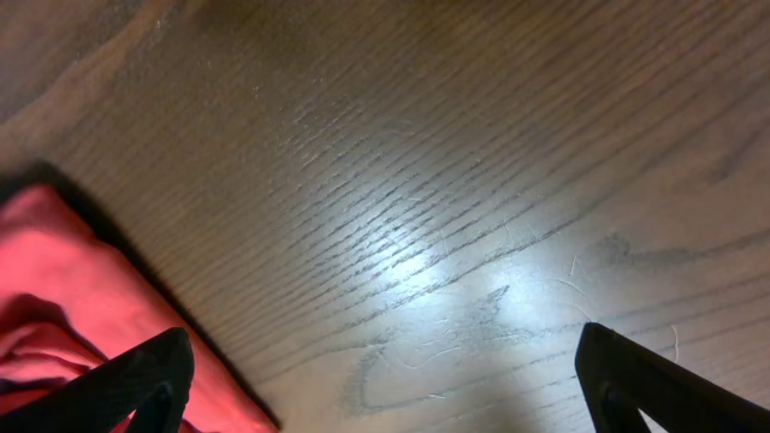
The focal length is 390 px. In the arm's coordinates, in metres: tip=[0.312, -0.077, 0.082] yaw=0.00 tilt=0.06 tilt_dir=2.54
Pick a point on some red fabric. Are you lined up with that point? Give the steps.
Red fabric: pixel (84, 308)
Where the gripper would land: (392, 211)
Offset right in the picture: about -0.170 m
Offset up in the picture: about -0.062 m
Picture right, in the arm's axes = (cos(yaw), sin(yaw)) = (cos(0.00), sin(0.00)) = (1.000, 0.000)
Picture up, in the arm's axes = (-sin(yaw), cos(yaw)) = (0.000, 1.000)
Move = offset right * picture right + offset up * picture up = -0.170 * (1.000, 0.000) + (-0.062) * (0.000, 1.000) = (-0.170, -0.062) m
Target = tip + move = (0.312, -0.077) + (-0.170, -0.062) = (0.142, -0.139) m
Length of the move = sqrt((-0.170)^2 + (-0.062)^2) = 0.181 m
Lined up (within 0.02 m)? 0.181 >= 0.02, so no
